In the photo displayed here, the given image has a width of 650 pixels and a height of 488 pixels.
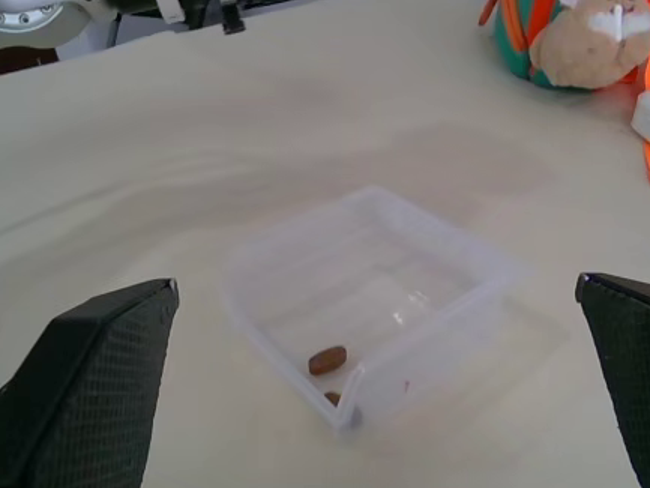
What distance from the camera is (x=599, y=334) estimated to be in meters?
0.095

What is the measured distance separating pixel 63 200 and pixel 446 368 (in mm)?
294

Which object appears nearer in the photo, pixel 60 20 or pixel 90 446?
pixel 90 446

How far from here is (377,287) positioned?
1.052 ft

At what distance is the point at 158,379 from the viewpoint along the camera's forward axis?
0.093 metres

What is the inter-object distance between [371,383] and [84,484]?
0.610ft

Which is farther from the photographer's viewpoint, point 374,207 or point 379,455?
point 374,207

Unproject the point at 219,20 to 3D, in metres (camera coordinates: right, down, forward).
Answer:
(-0.050, -0.107, 0.284)

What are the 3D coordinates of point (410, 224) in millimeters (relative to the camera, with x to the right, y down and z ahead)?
(50, -12, 344)

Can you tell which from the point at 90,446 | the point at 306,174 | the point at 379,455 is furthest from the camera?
the point at 306,174

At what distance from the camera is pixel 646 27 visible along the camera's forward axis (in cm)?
44.2

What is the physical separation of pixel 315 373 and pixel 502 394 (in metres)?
0.083

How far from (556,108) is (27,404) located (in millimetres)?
522

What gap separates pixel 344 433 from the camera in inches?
9.70

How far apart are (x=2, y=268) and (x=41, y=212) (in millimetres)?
61

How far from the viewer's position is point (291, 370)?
26.0 centimetres

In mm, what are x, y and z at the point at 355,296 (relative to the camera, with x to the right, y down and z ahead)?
(16, 28, 316)

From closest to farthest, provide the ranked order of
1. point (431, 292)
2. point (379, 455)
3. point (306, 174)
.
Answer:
point (379, 455) → point (431, 292) → point (306, 174)

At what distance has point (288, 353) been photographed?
0.283 m

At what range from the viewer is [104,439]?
0.071 meters

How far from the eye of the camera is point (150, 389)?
0.289ft

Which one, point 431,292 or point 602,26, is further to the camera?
point 602,26

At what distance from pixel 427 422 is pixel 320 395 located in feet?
0.152
